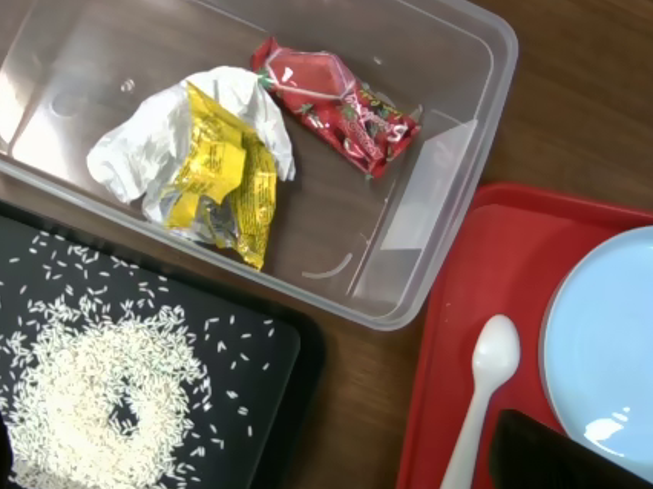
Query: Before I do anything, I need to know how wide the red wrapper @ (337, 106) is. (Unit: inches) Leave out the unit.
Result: 1.8
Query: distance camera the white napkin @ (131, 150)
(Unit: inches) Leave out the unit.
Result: 12.5
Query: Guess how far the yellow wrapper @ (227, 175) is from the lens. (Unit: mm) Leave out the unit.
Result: 304
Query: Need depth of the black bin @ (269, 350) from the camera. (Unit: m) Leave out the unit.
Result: 0.347
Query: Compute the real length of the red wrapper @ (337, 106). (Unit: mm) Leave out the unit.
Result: 120
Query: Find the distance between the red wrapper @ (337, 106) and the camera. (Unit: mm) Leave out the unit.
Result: 336
